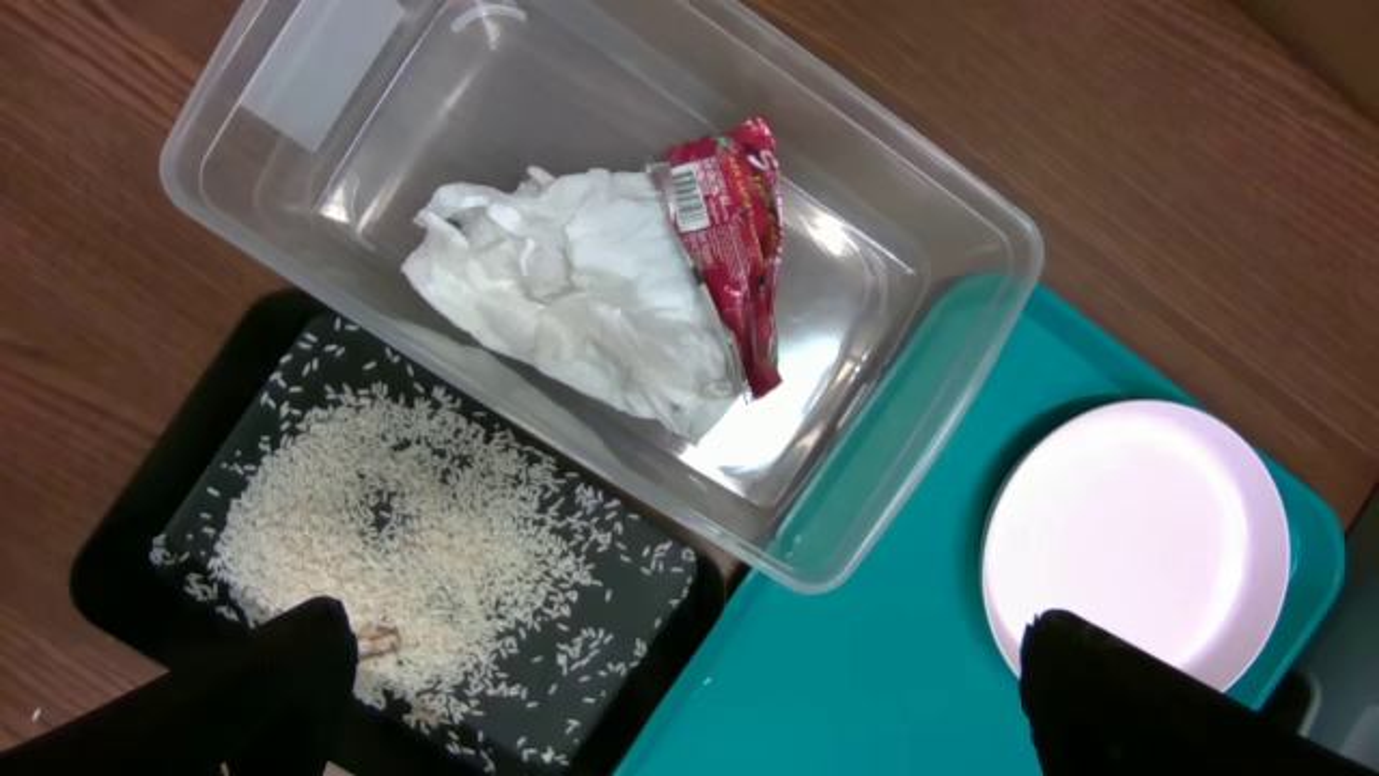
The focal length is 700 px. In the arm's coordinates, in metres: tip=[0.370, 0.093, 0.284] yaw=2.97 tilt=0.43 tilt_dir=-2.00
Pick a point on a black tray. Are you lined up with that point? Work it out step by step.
Black tray: at (126, 593)
Where the gripper would land: (629, 434)
Error right in the image ≈ -0.257 m
Error up in the image ≈ -0.082 m
Image right, in the arm's axes = (cos(yaw), sin(yaw)) = (cos(2.97), sin(2.97)) = (-0.985, 0.171)
Image up, in the arm's axes = (-sin(yaw), cos(yaw)) = (-0.171, -0.985)
Move = error right × image right + error up × image up = -0.257 × (-0.985, 0.171) + (-0.082) × (-0.171, -0.985) = (0.267, 0.037) m
New position = tip + move = (0.370, 0.093) + (0.267, 0.037) = (0.637, 0.130) m
Distance to move = √(0.267² + 0.037²) = 0.270 m
Lined up (within 0.02 m)? 0.270 ≥ 0.02, so no
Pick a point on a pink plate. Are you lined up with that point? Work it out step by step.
Pink plate: at (1136, 529)
Where the gripper would land: (629, 434)
Error right in the image ≈ 0.298 m
Error up in the image ≈ -0.057 m
Image right, in the arm's axes = (cos(yaw), sin(yaw)) = (cos(2.97), sin(2.97)) = (-0.985, 0.171)
Image up, in the arm's axes = (-sin(yaw), cos(yaw)) = (-0.171, -0.985)
Move = error right × image right + error up × image up = 0.298 × (-0.985, 0.171) + (-0.057) × (-0.171, -0.985) = (-0.284, 0.107) m
New position = tip + move = (0.370, 0.093) + (-0.284, 0.107) = (0.086, 0.200) m
Distance to move = √((-0.284)² + 0.107²) = 0.303 m
Lined up (within 0.02 m)? 0.303 ≥ 0.02, so no
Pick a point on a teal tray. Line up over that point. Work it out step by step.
Teal tray: at (850, 680)
Where the gripper would land: (629, 434)
Error right in the image ≈ 0.127 m
Error up in the image ≈ -0.142 m
Image right, in the arm's axes = (cos(yaw), sin(yaw)) = (cos(2.97), sin(2.97)) = (-0.985, 0.171)
Image up, in the arm's axes = (-sin(yaw), cos(yaw)) = (-0.171, -0.985)
Move = error right × image right + error up × image up = 0.127 × (-0.985, 0.171) + (-0.142) × (-0.171, -0.985) = (-0.101, 0.162) m
New position = tip + move = (0.370, 0.093) + (-0.101, 0.162) = (0.269, 0.255) m
Distance to move = √((-0.101)² + 0.162²) = 0.191 m
Already lined up (within 0.02 m)? 0.191 ≥ 0.02, so no
